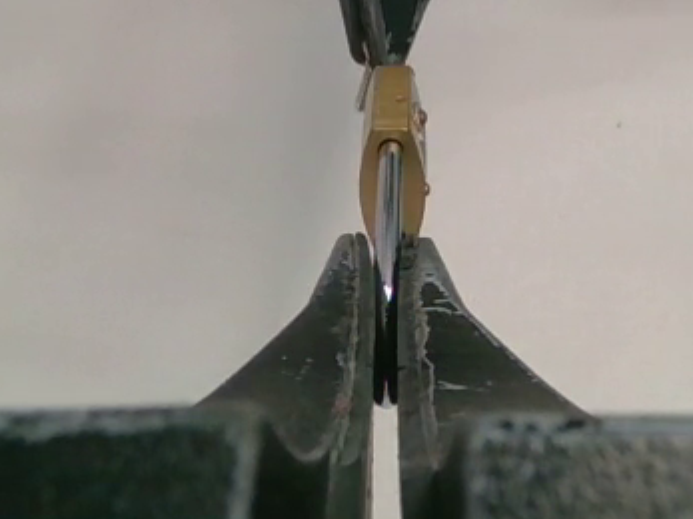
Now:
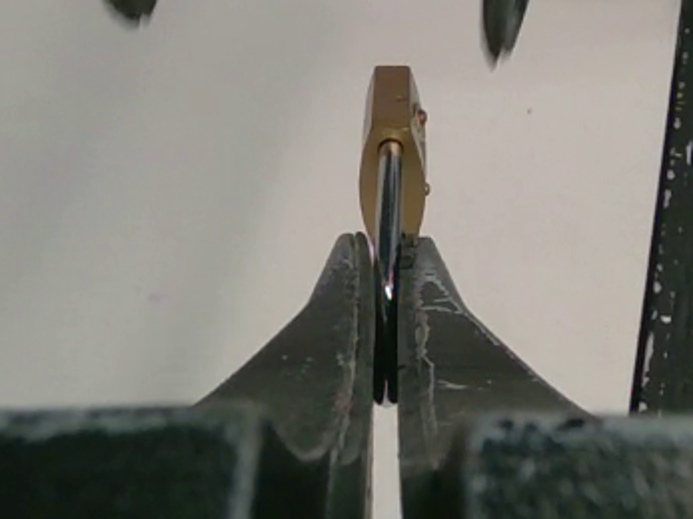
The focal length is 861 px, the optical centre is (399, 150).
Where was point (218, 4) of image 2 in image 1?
[322, 57]
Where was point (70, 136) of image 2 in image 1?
[204, 191]
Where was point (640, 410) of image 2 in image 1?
out of view
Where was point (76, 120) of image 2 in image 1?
[208, 176]
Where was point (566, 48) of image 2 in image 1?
[649, 61]
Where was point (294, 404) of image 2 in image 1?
on the gripper
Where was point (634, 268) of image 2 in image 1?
out of view
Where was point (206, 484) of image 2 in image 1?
on the gripper
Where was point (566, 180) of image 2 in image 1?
[660, 187]
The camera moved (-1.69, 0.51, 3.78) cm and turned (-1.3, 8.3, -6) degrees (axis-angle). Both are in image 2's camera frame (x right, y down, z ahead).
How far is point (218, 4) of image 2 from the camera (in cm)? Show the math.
Same point in image 1: (322, 57)
Lens distortion: small
Without the rotation = (322, 57) rotated by (1.3, -8.3, 6) degrees = (205, 20)
Shift in y = 20 − 4 = 16 px
Pixels from centre = 20 − 150 = -130 px
Depth = (focal length × move down − pixels from centre × move ahead) ÷ shift = (861 × 0.51 − (-130) × 3.78) ÷ 16 = (439.11 − (-491.4)) ÷ 16 = 930.51 ÷ 16 = 58.2 cm
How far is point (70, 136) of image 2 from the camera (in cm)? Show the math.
Same point in image 1: (204, 191)
Lens distortion: small
Without the rotation = (204, 191) rotated by (1.3, -8.3, 6) degrees = (65, 145)
Shift in y = 145 − 136 = 9 px, too small to triangulate
Depth ≈ 53.8 cm
